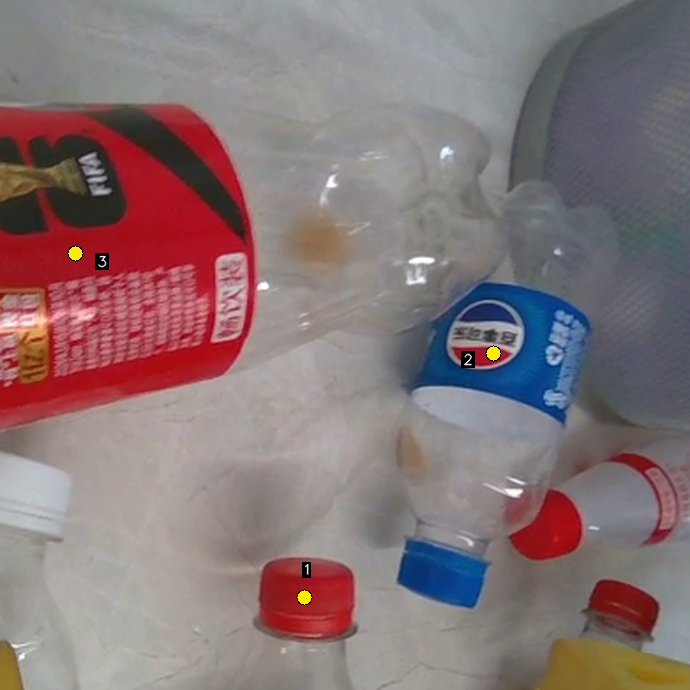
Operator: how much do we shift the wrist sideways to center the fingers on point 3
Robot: Left: 3.8 cm.
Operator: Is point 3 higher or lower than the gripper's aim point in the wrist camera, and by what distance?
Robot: Up: 4.3 cm.
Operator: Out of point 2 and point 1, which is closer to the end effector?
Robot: Point 1.
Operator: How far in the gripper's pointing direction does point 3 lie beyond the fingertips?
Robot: About 6.2 cm.
